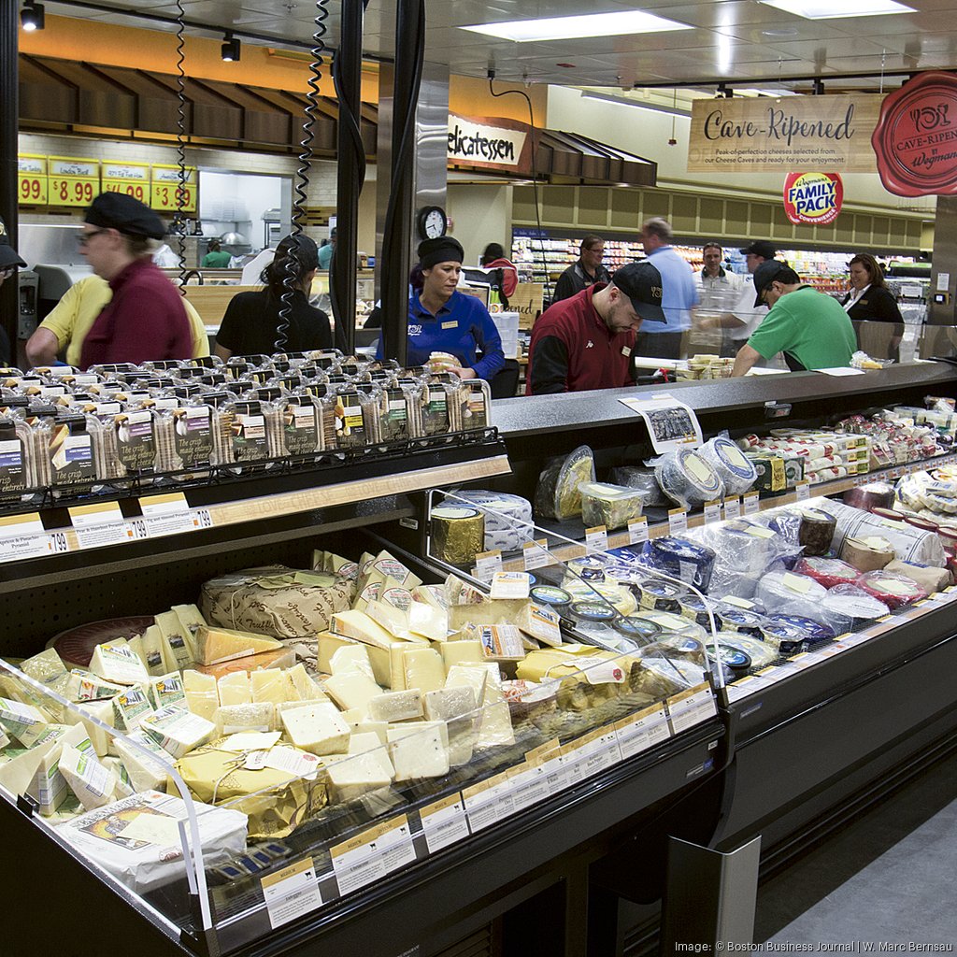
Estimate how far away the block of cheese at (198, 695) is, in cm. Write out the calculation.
Edges: (198, 671), (205, 718)
Actual size ≈ 8.4 cm
Size in pixels = sqrt((205 - 198)^2 + (718 - 671)^2) = 48 px
Focal length ≈ 1130 px
Distance = focal length * actual size / size in pixels = 1130 * 8.4 / 48 = 197.8 cm
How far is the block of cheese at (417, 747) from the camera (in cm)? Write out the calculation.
Edges: (389, 751), (449, 751)
Actual size ≈ 9.6 cm
Size in pixels = 449 - 389 = 60 px
Distance = focal length * actual size / size in pixels = 1130 * 9.6 / 60 = 180.8 cm
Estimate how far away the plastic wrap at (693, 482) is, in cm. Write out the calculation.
Edges: (656, 478), (721, 478)
Actual size ≈ 19.8 cm
Size in pixels = 721 - 656 = 65 px
Distance = focal length * actual size / size in pixels = 1130 * 19.8 / 65 = 344.2 cm
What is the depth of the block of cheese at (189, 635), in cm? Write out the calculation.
Edges: (174, 606), (199, 661)
Actual size ≈ 12.3 cm
Size in pixels = sqrt((199 - 174)^2 + (661 - 606)^2) = 60 px
Distance = focal length * actual size / size in pixels = 1130 * 12.3 / 60 = 231.7 cm
